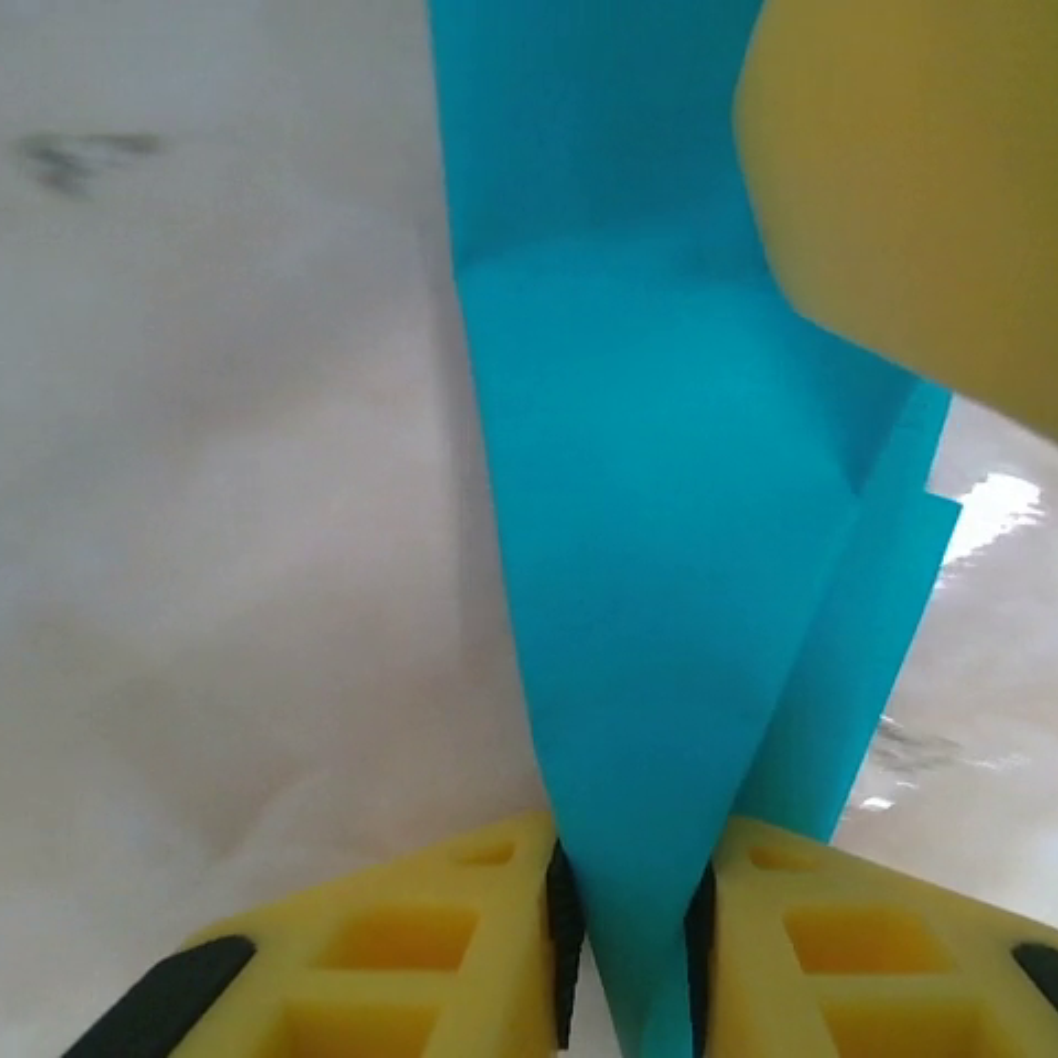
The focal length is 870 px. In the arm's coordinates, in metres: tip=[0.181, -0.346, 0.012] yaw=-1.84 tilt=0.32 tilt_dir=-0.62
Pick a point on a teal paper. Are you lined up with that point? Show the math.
Teal paper: pixel (719, 519)
Where the gripper would land: (632, 852)
Error right in the image ~ 0.006 m
Error up in the image ~ 0.037 m
Image right, in the arm's axes = (cos(yaw), sin(yaw)) = (cos(-1.84), sin(-1.84)) = (-0.266, -0.964)
Image up, in the arm's axes = (-sin(yaw), cos(yaw)) = (0.964, -0.266)
Move = error right * image right + error up * image up = 0.006 * (-0.266, -0.964) + 0.037 * (0.964, -0.266) = (0.034, -0.016) m
New position = tip + move = (0.181, -0.346) + (0.034, -0.016) = (0.215, -0.362) m
Distance to move = sqrt(0.034**2 + (-0.016)**2) = 0.038 m
Lined up (within 0.02 m)? 0.038 >= 0.02, so no
